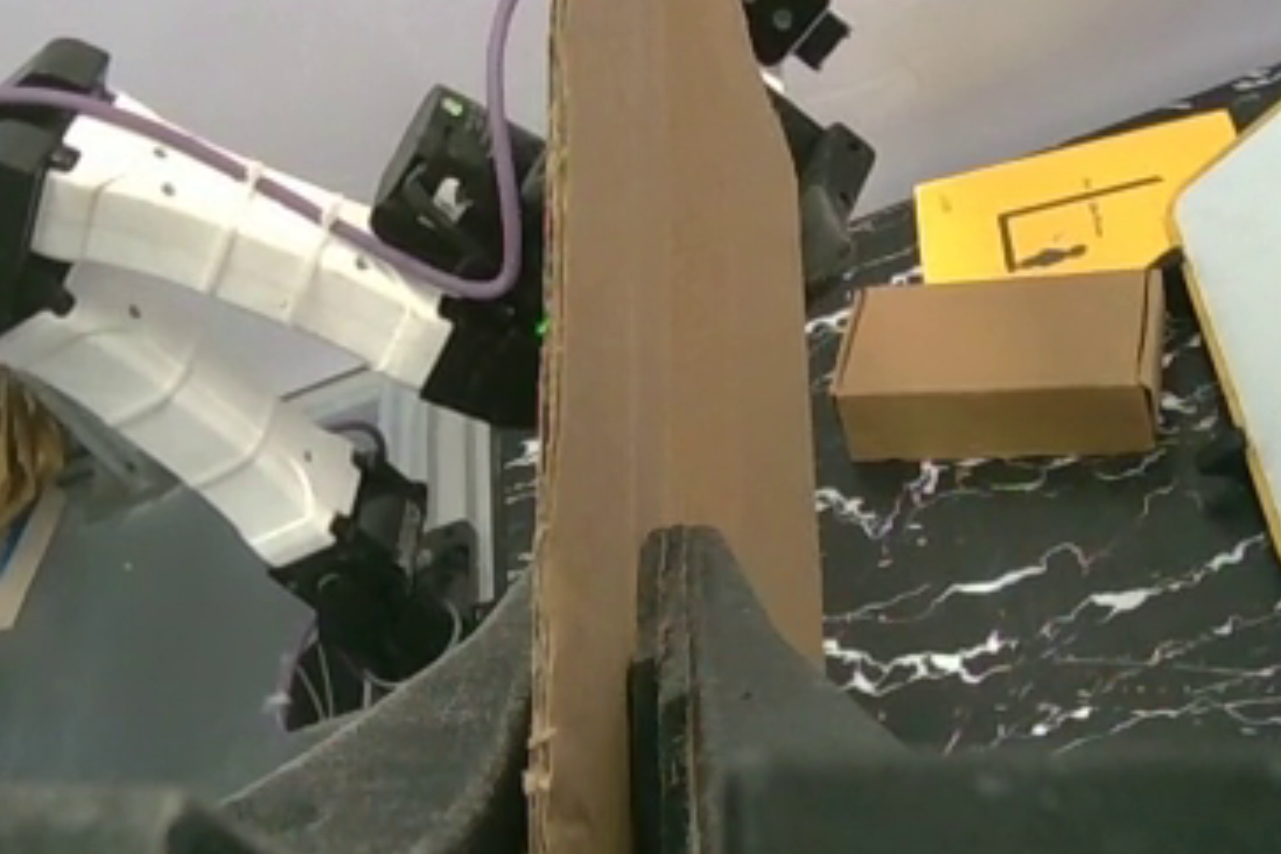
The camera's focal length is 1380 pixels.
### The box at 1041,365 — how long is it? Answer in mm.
183

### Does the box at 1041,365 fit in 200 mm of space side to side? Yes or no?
Yes.

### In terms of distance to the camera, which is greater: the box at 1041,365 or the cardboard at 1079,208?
cardboard

